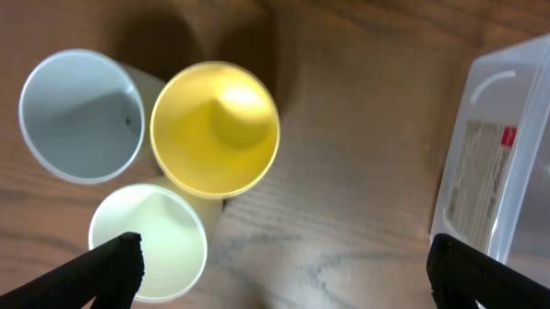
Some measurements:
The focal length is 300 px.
> Right or left: which way to slide the gripper toward the yellow bowl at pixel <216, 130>?
left
> Right or left: which way to slide the gripper toward the white cup at pixel <89, 96>?
left
> Along the approach axis, how far is the yellow bowl ahead of the jaws?
162 millimeters
